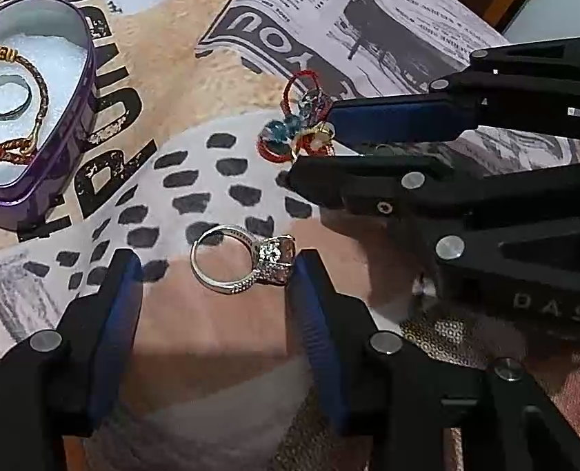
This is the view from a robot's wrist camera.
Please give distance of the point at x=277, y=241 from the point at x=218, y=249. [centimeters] It comes to 1.9 centimeters.
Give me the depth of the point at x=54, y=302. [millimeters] Its depth is about 134 millimeters.
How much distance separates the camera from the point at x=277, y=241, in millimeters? Maybe 131 millimeters.
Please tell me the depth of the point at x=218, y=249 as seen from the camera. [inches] 4.8 inches from the camera.
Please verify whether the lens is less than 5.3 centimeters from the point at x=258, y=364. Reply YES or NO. NO.
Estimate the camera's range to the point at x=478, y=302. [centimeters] The depth is 9.3 centimeters.
